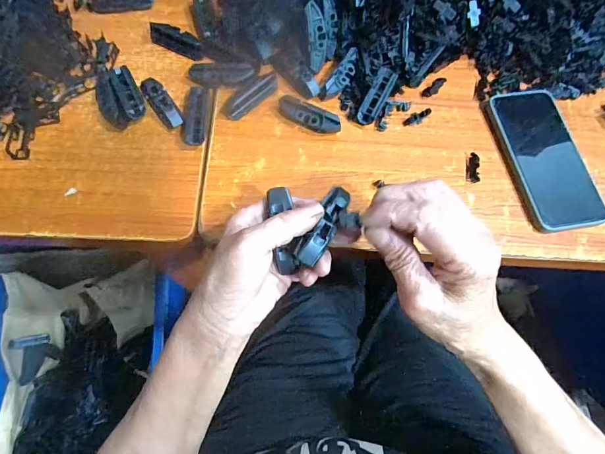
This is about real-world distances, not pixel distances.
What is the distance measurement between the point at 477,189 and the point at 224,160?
0.27 metres

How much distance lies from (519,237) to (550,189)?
2.48 inches

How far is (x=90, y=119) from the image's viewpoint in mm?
400

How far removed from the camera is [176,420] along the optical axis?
0.915 ft

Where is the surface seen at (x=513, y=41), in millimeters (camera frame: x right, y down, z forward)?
(250, -221, 444)

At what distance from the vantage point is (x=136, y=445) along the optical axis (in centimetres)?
27.2

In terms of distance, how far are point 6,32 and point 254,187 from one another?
33.6cm

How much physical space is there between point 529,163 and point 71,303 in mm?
902

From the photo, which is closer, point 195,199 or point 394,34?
point 195,199

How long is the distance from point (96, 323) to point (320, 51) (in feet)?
2.53

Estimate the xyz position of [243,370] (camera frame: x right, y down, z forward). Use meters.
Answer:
(-0.070, 0.170, 0.439)

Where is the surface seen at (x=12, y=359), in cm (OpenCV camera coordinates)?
(-62.9, 28.8, 79.6)

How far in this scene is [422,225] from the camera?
8.92 inches

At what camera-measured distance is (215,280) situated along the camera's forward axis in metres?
0.27

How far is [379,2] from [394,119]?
134 mm

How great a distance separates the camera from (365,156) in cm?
39.7

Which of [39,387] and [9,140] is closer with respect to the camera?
[9,140]

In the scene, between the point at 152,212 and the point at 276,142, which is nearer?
the point at 152,212

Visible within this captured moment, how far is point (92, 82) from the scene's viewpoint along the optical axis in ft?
1.35

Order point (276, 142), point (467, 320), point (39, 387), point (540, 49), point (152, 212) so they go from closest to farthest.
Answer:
point (467, 320) → point (152, 212) → point (276, 142) → point (540, 49) → point (39, 387)

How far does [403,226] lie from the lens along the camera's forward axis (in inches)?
9.15

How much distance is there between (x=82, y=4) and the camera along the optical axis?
45.6 centimetres

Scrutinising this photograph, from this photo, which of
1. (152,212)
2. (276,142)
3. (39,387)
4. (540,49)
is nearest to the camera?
(152,212)
